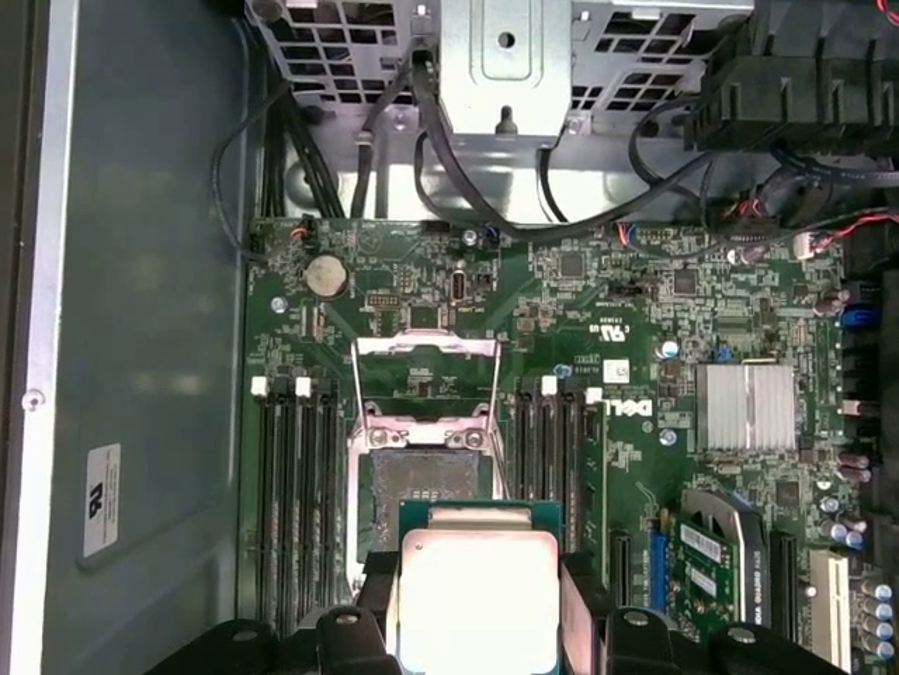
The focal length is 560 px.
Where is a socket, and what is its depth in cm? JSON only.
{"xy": [423, 480], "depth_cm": 27.1}
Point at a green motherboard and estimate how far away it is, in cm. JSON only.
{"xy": [618, 324], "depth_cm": 28.1}
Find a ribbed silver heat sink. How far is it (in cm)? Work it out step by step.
Location: (745, 408)
Opposite edges: (698, 407), (795, 407)
Apparent span = 795 - 698 = 97 px
Actual span ≈ 4.7 cm
Depth = focal length · actual span / apparent span = 560 · 4.7 / 97 = 27.1 cm
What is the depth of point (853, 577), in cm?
27.2
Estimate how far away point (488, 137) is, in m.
0.204
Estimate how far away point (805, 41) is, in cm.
21.1
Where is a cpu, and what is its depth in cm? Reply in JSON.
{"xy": [476, 592], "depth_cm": 14.6}
